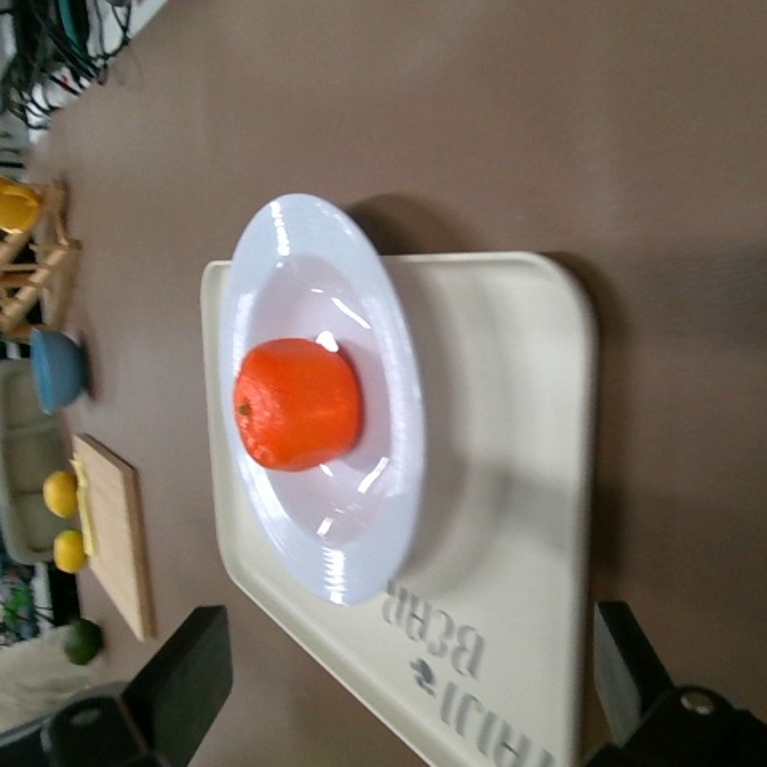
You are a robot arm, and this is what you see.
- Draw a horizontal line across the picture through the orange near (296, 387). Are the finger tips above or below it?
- In the picture, the finger tips are below the orange near (296, 387).
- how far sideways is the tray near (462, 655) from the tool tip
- About 16 millimetres right, I think.
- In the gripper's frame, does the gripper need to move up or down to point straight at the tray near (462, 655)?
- Shift down.
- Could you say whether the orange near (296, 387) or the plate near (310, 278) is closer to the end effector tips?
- Closest is the orange.
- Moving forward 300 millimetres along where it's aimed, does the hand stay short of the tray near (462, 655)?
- no
